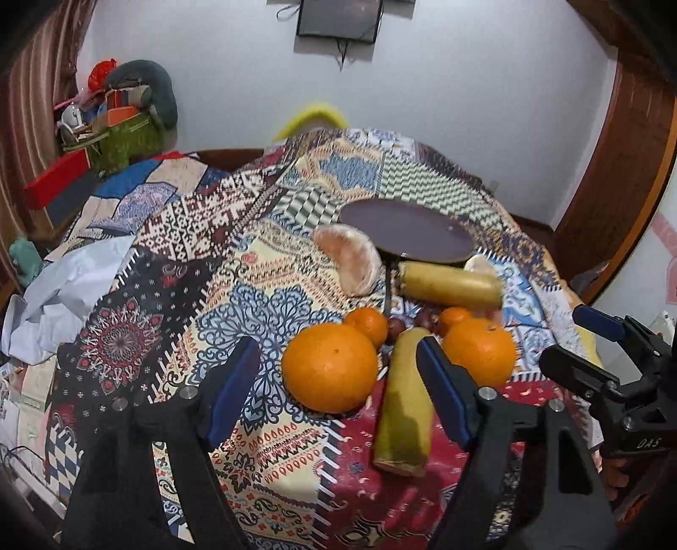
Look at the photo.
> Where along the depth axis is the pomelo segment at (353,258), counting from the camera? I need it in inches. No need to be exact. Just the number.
10
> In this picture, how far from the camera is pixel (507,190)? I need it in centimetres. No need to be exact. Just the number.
158
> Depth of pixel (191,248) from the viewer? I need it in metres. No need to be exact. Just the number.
0.27
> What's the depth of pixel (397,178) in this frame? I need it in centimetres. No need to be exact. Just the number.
50
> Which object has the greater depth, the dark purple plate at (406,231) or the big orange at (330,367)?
dark purple plate
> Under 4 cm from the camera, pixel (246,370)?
No
